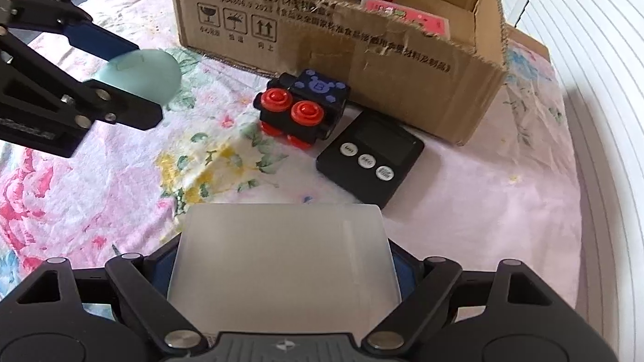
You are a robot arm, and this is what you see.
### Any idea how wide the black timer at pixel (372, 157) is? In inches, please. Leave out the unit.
2.0

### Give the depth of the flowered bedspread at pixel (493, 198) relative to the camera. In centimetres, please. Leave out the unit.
21.3

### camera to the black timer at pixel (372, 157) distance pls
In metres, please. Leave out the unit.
0.219

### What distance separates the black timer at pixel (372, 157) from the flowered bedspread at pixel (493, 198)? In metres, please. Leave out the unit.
0.097

